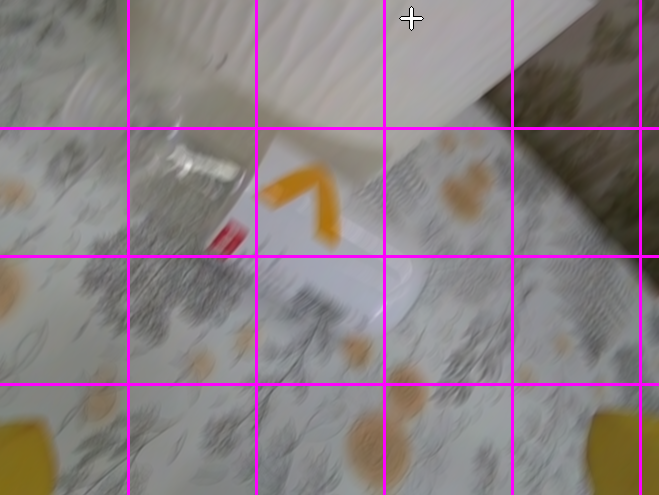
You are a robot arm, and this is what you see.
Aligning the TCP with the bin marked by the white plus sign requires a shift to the right.
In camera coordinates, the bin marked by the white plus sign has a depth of 21.0 centimetres.
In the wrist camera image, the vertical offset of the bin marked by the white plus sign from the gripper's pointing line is 6.3 centimetres up.
